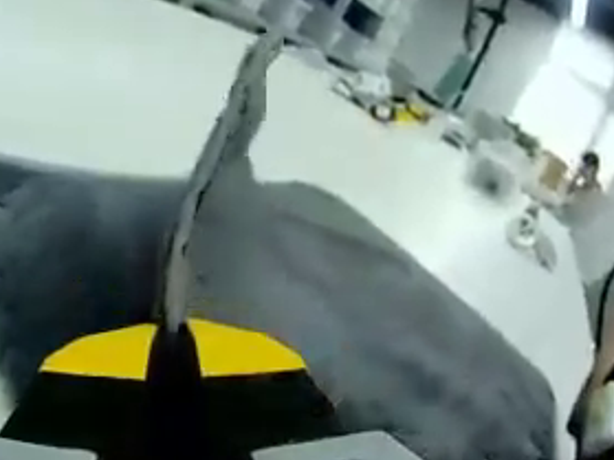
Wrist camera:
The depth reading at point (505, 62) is 546.4cm.
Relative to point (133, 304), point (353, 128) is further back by 67.9cm.
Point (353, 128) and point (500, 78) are 551.9cm apart.
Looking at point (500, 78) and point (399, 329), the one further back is point (500, 78).
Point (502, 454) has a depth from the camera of 25.8cm.
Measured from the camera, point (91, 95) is 34.9cm away.
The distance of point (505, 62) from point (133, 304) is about 628.1cm.
